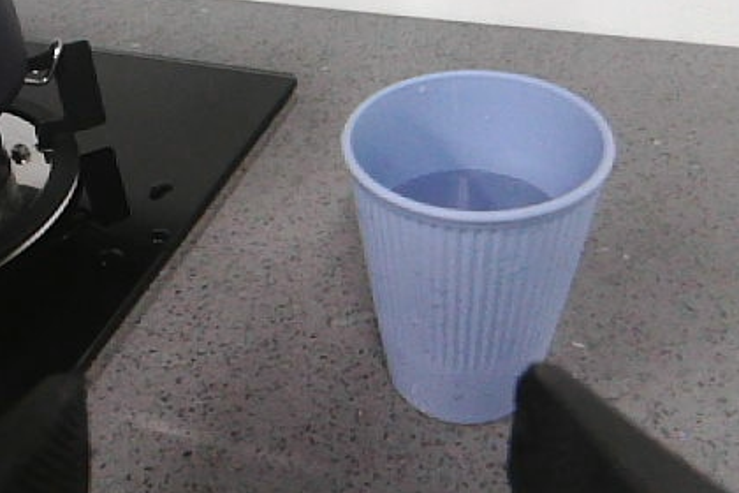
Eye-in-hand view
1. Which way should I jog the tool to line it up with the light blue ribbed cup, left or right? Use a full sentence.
Horizontally, the light blue ribbed cup is offset from the gripper to the right.
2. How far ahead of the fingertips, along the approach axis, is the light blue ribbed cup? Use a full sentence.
Only counting the approach direction, the light blue ribbed cup is forward of the fingertip plane by 12.4 centimeters.
